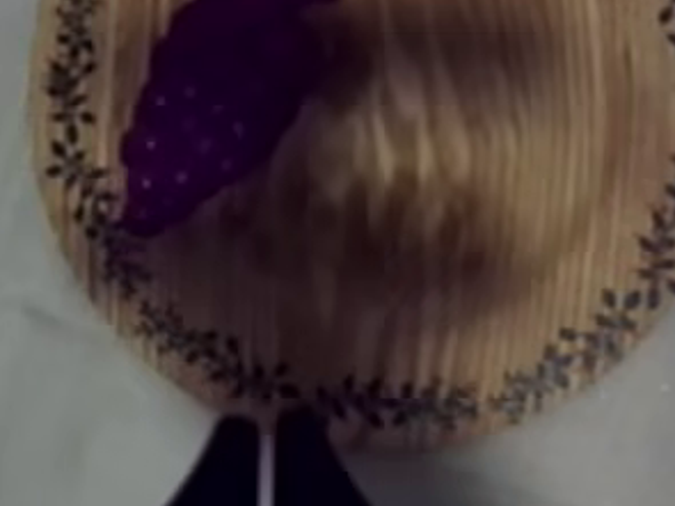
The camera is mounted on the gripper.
I'd like the distance from the camera to the board @ x=515, y=156. (in inches) Number only.
Answer: 14.3
From this vantage point, how far off is point x=616, y=124 (inches)? Number only.
Answer: 13.9
The grapes @ x=211, y=99 to point x=97, y=106, how far (inches)? Number only.
Answer: 3.0
distance point x=56, y=497 and the board @ x=515, y=156
(in inches) Number only.
Answer: 10.5
Work out how far the grapes @ x=211, y=99 is from the camera's viewpoint. (in inches) Number only.
Answer: 13.2
